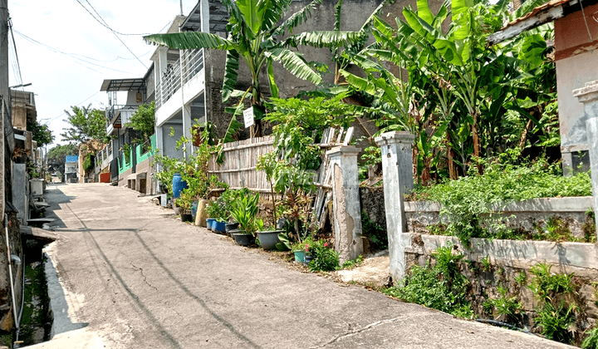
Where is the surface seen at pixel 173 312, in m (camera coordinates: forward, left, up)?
(5.35, 1.52, -1.66)

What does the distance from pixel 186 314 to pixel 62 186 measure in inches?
1011

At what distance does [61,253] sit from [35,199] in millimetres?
9609

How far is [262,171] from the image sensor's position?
10.2 metres

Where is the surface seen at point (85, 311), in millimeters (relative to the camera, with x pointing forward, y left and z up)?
(5715, 2752, -1765)

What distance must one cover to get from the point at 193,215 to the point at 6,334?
7415mm

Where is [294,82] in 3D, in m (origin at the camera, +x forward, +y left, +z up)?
(15.50, 0.16, 3.22)

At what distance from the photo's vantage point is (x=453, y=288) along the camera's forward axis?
506 centimetres

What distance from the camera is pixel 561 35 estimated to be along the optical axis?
5727 millimetres

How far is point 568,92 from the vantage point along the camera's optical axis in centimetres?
564

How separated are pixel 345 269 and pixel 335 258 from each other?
0.32 meters

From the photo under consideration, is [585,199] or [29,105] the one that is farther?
[29,105]

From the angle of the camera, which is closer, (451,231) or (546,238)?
(546,238)

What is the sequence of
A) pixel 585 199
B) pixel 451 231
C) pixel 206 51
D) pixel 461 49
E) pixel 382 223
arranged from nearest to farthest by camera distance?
pixel 585 199 < pixel 451 231 < pixel 461 49 < pixel 382 223 < pixel 206 51

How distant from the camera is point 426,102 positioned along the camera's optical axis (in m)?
7.17

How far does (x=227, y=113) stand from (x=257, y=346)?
11.1m

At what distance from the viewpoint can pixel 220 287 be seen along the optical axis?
6.25 meters

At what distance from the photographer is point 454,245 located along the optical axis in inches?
199

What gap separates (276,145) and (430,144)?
10.1 ft

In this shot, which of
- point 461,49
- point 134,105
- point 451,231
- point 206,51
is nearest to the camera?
point 451,231

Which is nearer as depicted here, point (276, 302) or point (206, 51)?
point (276, 302)

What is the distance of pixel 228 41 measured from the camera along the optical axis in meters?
11.5

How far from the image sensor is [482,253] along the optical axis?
4.78 m
